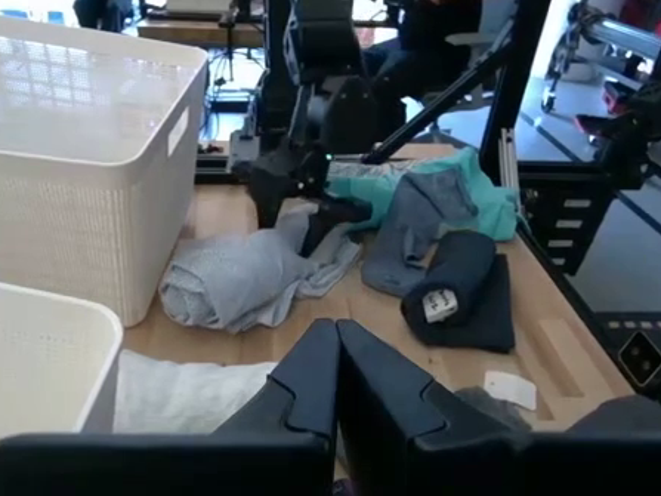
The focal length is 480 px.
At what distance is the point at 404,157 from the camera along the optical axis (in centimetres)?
90.1

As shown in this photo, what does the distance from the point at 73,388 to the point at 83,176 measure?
7.11 inches

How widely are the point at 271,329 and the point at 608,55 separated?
389.2 cm

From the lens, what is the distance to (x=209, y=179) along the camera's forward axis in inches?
31.14

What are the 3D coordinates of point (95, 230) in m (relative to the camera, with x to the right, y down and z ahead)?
(-0.204, -0.015, 0.400)

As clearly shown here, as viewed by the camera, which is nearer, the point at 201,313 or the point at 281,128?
the point at 201,313

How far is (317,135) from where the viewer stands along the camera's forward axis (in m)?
0.504

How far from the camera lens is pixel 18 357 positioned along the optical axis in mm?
246

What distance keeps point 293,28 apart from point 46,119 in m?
0.371

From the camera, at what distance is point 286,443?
35 mm

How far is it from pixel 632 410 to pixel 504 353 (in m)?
0.157

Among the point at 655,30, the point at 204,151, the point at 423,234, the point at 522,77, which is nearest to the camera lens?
the point at 423,234

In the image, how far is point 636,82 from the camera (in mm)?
3275

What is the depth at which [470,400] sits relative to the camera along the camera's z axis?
43.6 centimetres

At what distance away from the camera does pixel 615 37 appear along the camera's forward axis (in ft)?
10.416

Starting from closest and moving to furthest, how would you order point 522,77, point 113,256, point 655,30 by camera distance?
point 113,256 < point 522,77 < point 655,30

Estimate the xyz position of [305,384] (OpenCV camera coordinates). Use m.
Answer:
(-0.004, 0.021, 0.073)

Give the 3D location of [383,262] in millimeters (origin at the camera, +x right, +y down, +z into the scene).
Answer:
(66, 19, 620)

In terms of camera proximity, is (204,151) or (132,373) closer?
(132,373)

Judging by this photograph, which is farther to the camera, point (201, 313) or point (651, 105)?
point (651, 105)

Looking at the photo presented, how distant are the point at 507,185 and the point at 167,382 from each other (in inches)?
24.67

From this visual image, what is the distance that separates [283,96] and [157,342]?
1.357 feet

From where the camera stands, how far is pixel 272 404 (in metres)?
0.066
